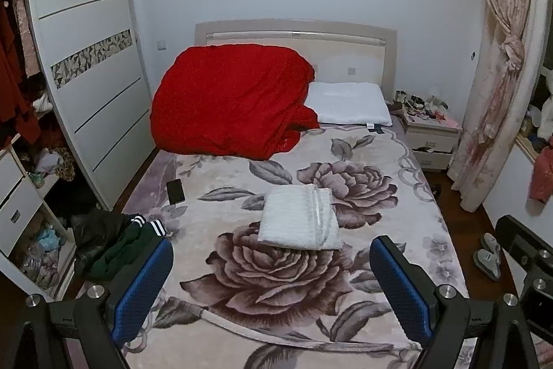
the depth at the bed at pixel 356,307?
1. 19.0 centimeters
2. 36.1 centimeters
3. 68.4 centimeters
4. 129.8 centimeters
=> 3.
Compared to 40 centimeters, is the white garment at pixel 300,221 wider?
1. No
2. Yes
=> 1.
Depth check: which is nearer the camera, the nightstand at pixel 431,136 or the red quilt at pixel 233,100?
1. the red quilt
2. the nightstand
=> 1.
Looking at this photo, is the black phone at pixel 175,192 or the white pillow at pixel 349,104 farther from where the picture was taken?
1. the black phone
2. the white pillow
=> 2.
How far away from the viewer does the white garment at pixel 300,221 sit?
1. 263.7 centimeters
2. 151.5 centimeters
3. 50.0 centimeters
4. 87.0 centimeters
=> 4.
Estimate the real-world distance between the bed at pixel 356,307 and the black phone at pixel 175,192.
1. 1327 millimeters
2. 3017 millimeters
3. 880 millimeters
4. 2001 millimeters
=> 3.
